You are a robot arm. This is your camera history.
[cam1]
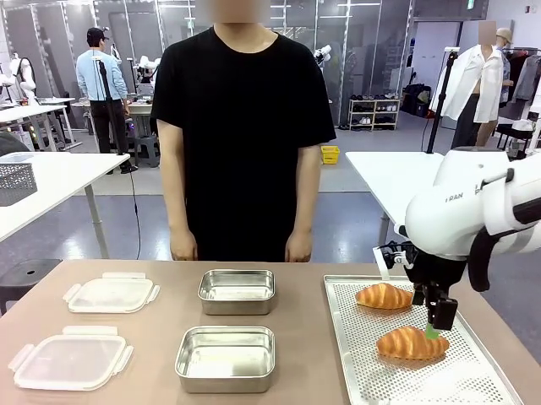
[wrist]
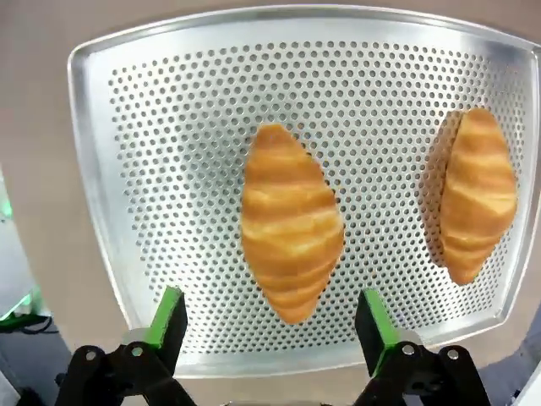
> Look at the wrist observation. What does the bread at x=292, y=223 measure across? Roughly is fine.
66 mm
